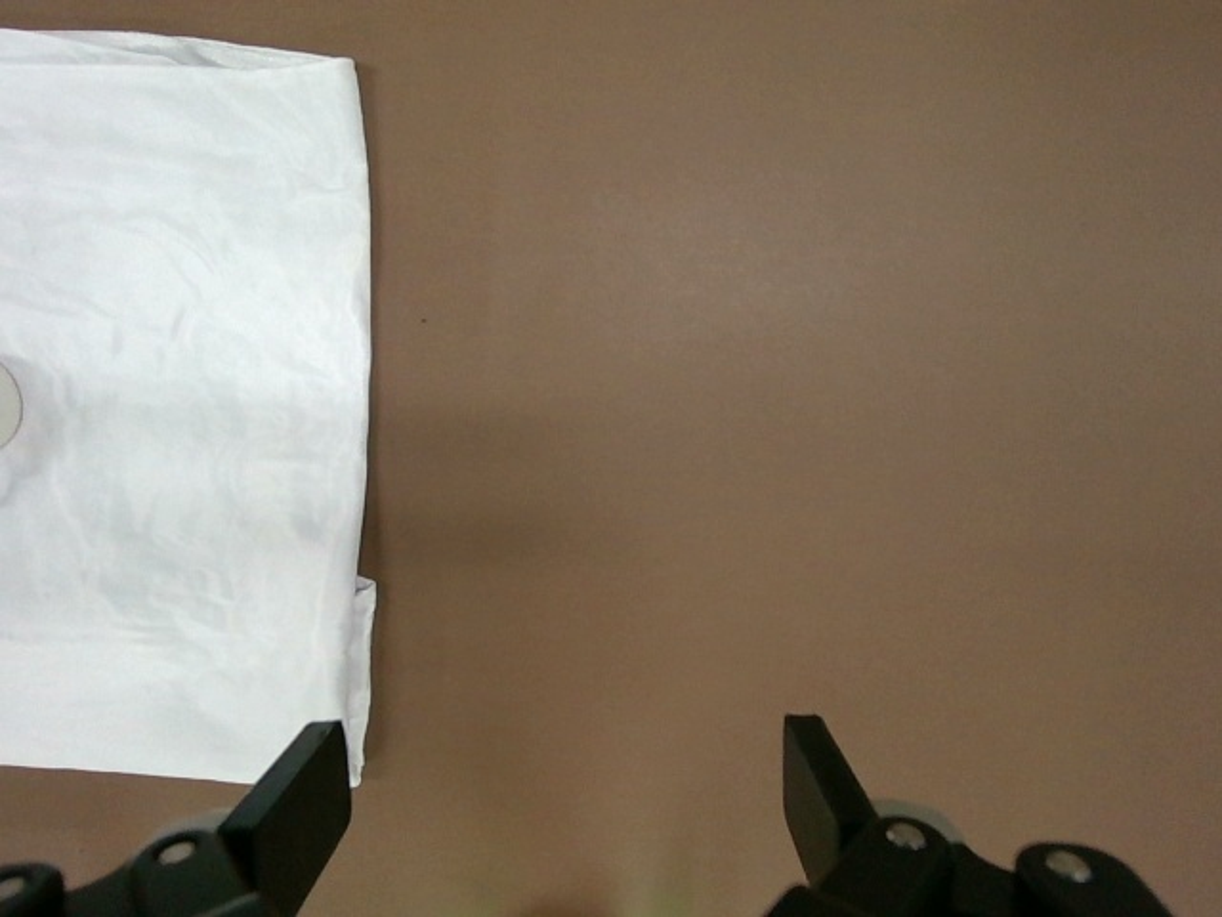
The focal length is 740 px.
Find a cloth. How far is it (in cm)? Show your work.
Location: (188, 610)
Edges: (188, 39), (188, 776)
Size in the image = 776 - 39 = 737 px
Physical size ~ 60.8 cm
Distance from the camera = focal length * physical size / size in the image = 740 * 60.8 / 737 = 61.0 cm
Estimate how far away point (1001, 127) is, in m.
0.58
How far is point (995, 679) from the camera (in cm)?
66.1
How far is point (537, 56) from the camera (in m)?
0.57
